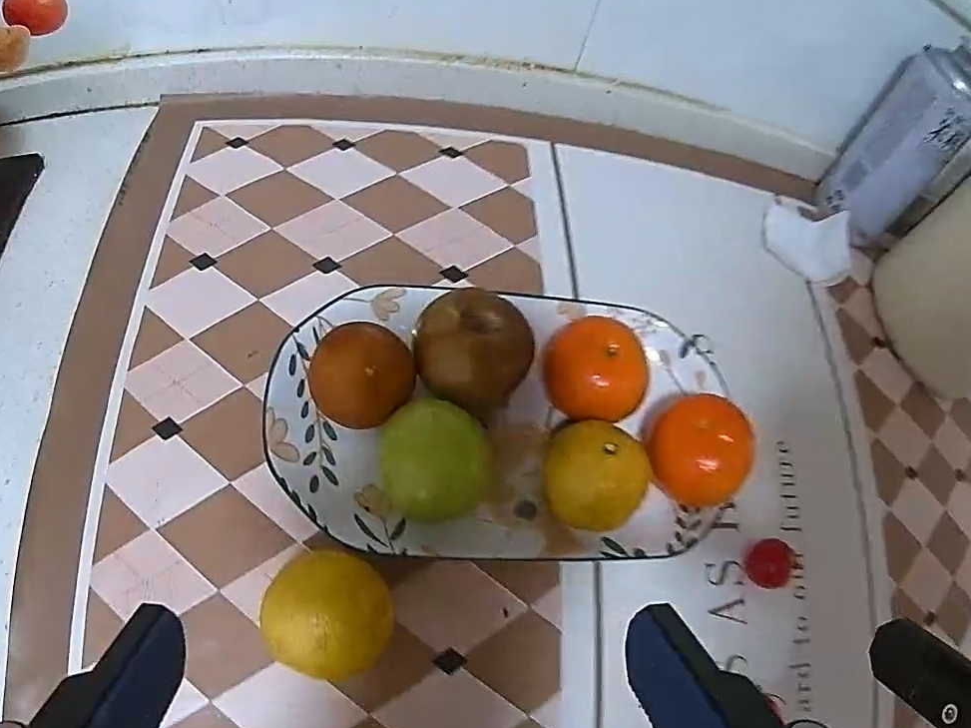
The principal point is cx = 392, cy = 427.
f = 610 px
1. Using a camera-centered coordinate system with x right, y down, z forward, where is the loose yellow citrus, in inches?
(-1.3, 3.0, 10.1)
